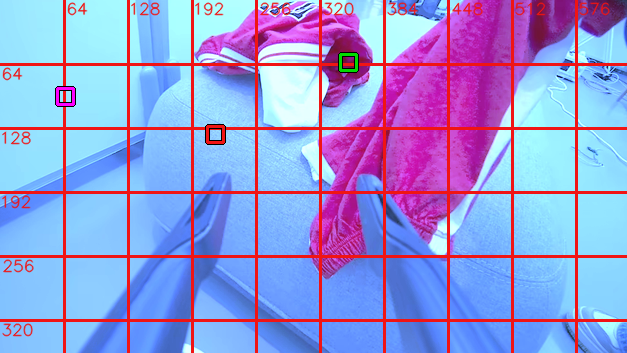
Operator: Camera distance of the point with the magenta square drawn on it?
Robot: Approximately 0.512m.
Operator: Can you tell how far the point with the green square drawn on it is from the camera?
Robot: Approximately 0.389m.
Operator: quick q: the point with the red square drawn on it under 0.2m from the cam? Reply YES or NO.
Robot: NO.
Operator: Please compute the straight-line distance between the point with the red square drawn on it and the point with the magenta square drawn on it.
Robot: Approximately 0.368m.
